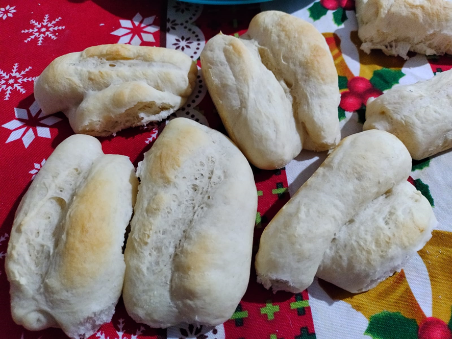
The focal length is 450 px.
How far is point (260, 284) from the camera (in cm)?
29.1
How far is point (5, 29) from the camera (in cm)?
37.0
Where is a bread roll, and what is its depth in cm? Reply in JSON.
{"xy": [190, 229], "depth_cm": 27.2}
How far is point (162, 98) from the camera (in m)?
0.319
